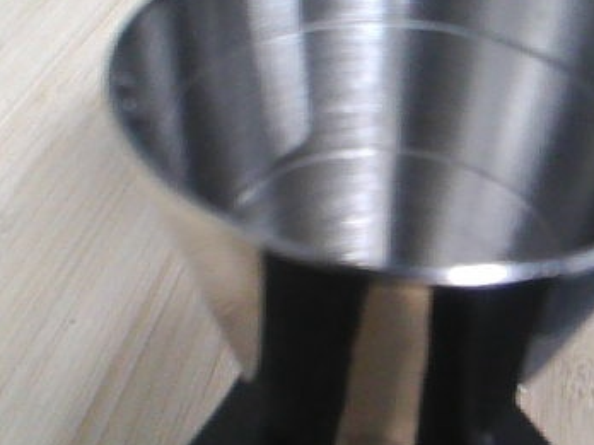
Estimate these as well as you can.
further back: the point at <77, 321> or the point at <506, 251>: The point at <77, 321>.
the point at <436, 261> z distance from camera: 11cm.
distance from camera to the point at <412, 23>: 9cm.
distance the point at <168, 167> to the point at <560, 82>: 4cm.
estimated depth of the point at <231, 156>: 9cm.
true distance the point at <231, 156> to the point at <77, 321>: 13cm.
